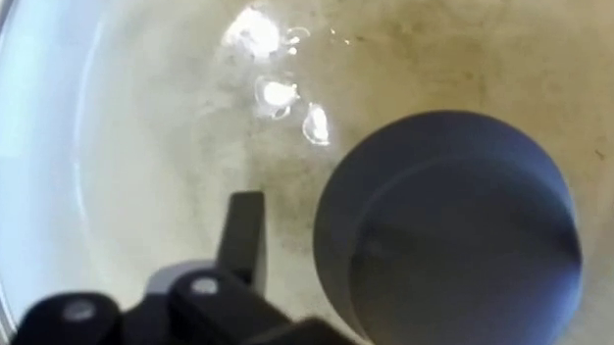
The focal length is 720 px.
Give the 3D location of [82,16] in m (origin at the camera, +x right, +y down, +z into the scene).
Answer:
(-0.071, -0.050, 0.230)

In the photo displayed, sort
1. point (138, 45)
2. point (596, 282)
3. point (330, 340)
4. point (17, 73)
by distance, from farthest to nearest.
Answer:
1. point (596, 282)
2. point (138, 45)
3. point (17, 73)
4. point (330, 340)

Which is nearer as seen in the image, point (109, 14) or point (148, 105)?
point (109, 14)

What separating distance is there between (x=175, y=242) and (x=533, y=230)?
15.0 cm

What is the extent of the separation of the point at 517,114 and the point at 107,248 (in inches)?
6.23

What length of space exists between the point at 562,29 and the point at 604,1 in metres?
0.017

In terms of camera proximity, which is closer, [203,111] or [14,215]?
[14,215]

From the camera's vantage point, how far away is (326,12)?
10.31 inches

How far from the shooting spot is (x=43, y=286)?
23.5cm

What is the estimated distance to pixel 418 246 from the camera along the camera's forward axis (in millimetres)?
171

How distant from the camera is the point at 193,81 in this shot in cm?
26.8

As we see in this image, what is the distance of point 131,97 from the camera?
26.1 cm

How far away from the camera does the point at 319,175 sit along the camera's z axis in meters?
0.275

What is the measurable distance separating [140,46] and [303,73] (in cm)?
5.9

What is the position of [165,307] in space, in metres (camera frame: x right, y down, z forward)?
(-0.023, 0.022, 0.119)

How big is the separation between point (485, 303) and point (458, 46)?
0.121 metres

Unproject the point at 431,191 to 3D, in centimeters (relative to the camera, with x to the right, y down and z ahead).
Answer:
(2.9, 0.4, 17.0)

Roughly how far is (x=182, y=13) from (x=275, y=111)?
0.160 ft

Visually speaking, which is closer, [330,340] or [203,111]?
[330,340]

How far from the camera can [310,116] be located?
270 mm

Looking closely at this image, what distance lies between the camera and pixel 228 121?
0.271 meters

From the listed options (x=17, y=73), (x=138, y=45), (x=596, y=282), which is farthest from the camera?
(x=596, y=282)

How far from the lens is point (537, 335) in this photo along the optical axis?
173 mm
